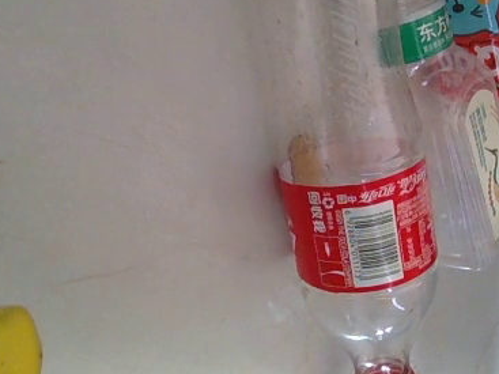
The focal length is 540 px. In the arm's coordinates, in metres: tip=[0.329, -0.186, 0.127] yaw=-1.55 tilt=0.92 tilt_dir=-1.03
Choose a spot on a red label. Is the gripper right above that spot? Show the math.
Red label: pixel (363, 237)
Going straight down, the gripper lands at: (42, 239)
Gap right in the picture ≈ 0.098 m
Gap up in the picture ≈ -0.010 m
Picture right, in the arm's axes = (cos(yaw), sin(yaw)) = (cos(-1.55), sin(-1.55)) = (0.021, -1.000)
Picture up, in the arm's axes = (-sin(yaw), cos(yaw)) = (1.000, 0.021)
Move = gap right * picture right + gap up * picture up = 0.098 * (0.021, -1.000) + (-0.010) * (1.000, 0.021) = (-0.008, -0.098) m
Goal = tip + move = (0.329, -0.186) + (-0.008, -0.098) = (0.321, -0.284) m
Distance to move = sqrt((-0.008)^2 + (-0.098)^2) = 0.098 m
Lined up (within 0.02 m)? 0.098 >= 0.02, so no
